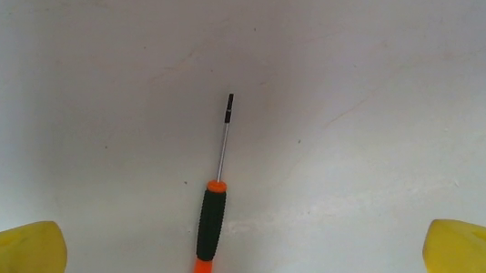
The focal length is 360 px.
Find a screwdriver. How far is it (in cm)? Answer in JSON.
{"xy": [214, 197], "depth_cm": 19.8}
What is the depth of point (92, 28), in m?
0.188
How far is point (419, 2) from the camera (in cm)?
19.4
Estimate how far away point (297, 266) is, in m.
0.218
